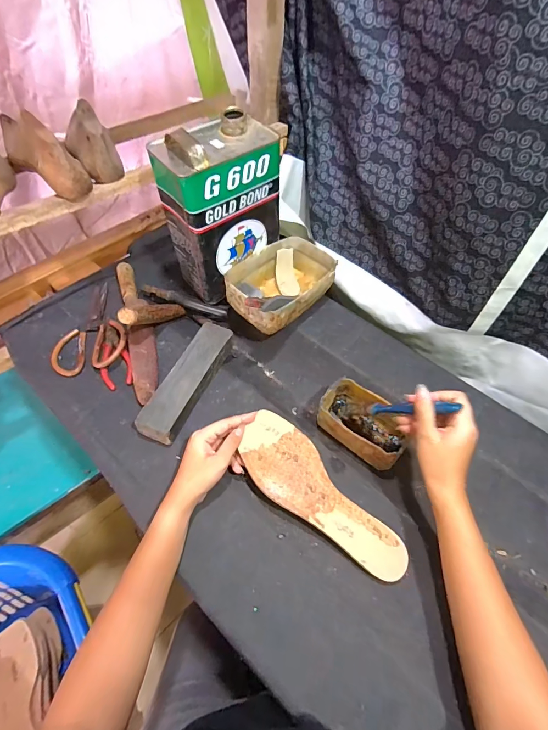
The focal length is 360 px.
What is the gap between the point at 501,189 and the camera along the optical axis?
50.4 cm

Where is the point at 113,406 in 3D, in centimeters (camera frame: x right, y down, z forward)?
(-23.1, 6.0, 51.8)

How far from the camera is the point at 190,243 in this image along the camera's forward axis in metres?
0.563

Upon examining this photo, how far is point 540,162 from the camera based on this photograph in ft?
1.516

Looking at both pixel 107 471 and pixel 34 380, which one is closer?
pixel 107 471

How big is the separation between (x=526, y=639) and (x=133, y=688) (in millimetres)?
347

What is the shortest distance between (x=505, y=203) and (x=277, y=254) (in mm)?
356

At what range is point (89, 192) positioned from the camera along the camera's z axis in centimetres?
51.3

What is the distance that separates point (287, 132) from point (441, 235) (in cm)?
34.8

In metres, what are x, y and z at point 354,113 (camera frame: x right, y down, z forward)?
(0.143, -0.445, 0.636)

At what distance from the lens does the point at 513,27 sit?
0.409m

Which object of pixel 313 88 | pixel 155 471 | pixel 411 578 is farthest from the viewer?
pixel 313 88

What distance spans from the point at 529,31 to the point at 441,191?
0.199 meters

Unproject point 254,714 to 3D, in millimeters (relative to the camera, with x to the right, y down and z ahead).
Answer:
(-19, 333, 343)

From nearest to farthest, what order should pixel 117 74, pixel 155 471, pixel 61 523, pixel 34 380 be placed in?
pixel 155 471 < pixel 34 380 < pixel 117 74 < pixel 61 523

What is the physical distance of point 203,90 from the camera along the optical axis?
35.42 inches

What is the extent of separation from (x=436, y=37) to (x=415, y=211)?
23.3cm

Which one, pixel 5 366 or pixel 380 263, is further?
pixel 380 263

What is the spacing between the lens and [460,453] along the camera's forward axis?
1.241 ft

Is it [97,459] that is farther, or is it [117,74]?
[117,74]

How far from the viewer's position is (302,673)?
0.348 m

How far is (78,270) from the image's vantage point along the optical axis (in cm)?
68.0

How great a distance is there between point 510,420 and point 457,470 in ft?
0.717
